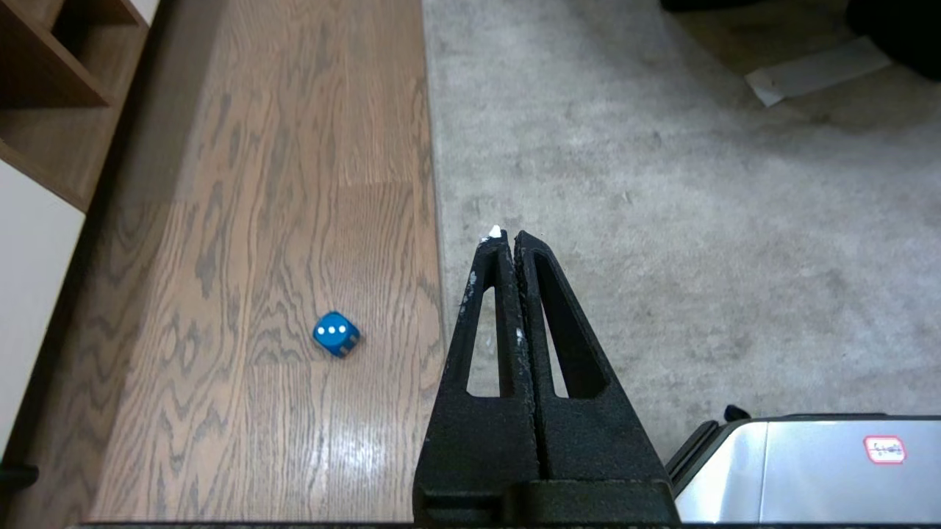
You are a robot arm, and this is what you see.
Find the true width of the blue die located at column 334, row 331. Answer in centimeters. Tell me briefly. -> The blue die located at column 334, row 331 is roughly 5.9 centimeters across.
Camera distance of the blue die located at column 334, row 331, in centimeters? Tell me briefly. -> The blue die located at column 334, row 331 is at a depth of 65.6 centimeters.
